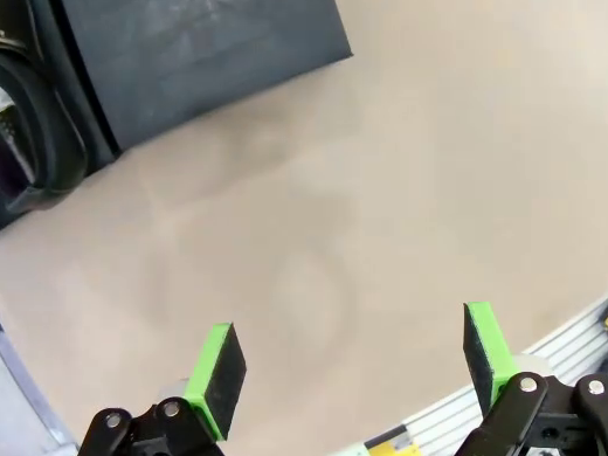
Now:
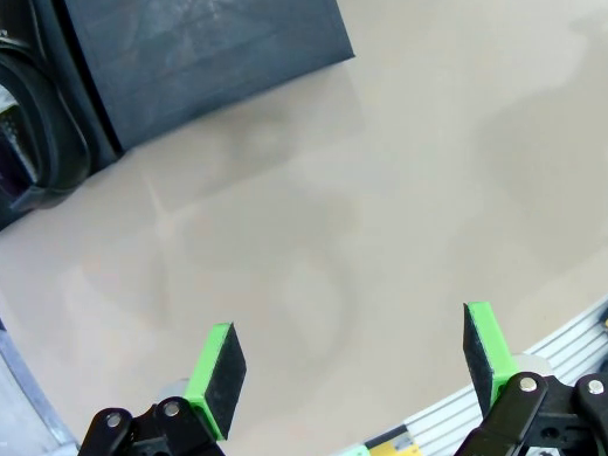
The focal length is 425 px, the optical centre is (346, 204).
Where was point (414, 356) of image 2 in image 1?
[414, 355]
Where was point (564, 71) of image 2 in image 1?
[563, 70]
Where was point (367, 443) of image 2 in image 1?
[367, 443]
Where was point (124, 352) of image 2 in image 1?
[123, 353]
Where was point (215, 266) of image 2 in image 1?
[214, 266]
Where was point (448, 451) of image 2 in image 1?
[448, 451]
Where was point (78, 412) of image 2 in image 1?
[78, 412]
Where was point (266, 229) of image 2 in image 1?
[264, 229]
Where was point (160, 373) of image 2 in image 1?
[159, 374]
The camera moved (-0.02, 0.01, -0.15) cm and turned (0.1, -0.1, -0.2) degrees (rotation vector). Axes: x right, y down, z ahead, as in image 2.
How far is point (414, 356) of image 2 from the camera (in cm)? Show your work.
Same point in image 1: (414, 355)
Lens distortion: too large to triangulate
Depth ≈ 46.0 cm
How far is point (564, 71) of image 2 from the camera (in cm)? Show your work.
Same point in image 1: (563, 70)
Lens distortion: too large to triangulate
Depth ≈ 46.3 cm
